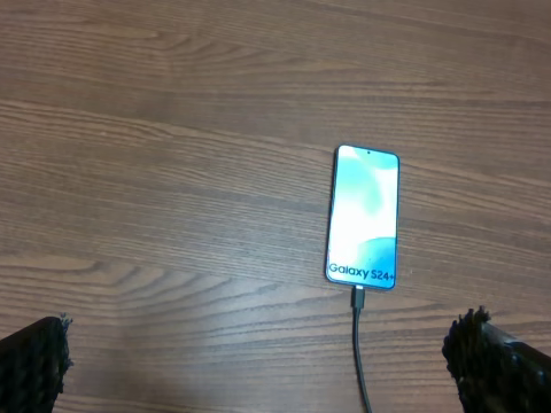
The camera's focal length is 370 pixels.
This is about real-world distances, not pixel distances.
**Question:** Could you work out the distance between pixel (193, 80) and pixel (416, 233)? Roughly is fine.
**Answer:** About 313 millimeters

**Question:** Can you tell if pixel (193, 80) is closer to the camera than pixel (127, 272)? True or false?
**Answer:** False

**Question:** Pick the nearer of pixel (390, 40) and pixel (223, 322).
**Answer:** Pixel (223, 322)

